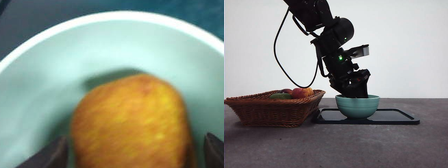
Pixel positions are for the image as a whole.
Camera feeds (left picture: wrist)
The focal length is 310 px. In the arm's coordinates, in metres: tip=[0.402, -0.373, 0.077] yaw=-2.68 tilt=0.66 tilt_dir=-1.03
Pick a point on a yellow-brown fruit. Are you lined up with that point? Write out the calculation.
Yellow-brown fruit: at (133, 154)
Where the gripper would land if lowered straight down: (139, 143)
Error right in the image ≈ -0.002 m
Error up in the image ≈ -0.004 m
Image right, in the arm's axes = (cos(yaw), sin(yaw)) = (cos(-2.68), sin(-2.68)) = (-0.895, -0.445)
Image up, in the arm's axes = (-sin(yaw), cos(yaw)) = (0.445, -0.895)
Move = error right × image right + error up × image up = -0.002 × (-0.895, -0.445) + (-0.004) × (0.445, -0.895) = (0.000, 0.004) m
Goal = tip + move = (0.402, -0.373) + (0.000, 0.004) = (0.402, -0.369) m
Distance to move = √(0.000² + 0.004²) = 0.004 m
Lined up (within 0.02 m)? 0.004 < 0.02, so yes
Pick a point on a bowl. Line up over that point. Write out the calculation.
Bowl: at (23, 103)
Where the gripper would land if lowered straight down: (139, 143)
Error right in the image ≈ -0.051 m
Error up in the image ≈ 0.019 m
Image right, in the arm's axes = (cos(yaw), sin(yaw)) = (cos(-2.68), sin(-2.68)) = (-0.895, -0.445)
Image up, in the arm's axes = (-sin(yaw), cos(yaw)) = (0.445, -0.895)
Move = error right × image right + error up × image up = -0.051 × (-0.895, -0.445) + 0.019 × (0.445, -0.895) = (0.054, 0.006) m
Goal = tip + move = (0.402, -0.373) + (0.054, 0.006) = (0.456, -0.367) m
Distance to move = √(0.054² + 0.006²) = 0.054 m
Lined up before the move (within 0.02 m)? 0.054 ≥ 0.02, so no
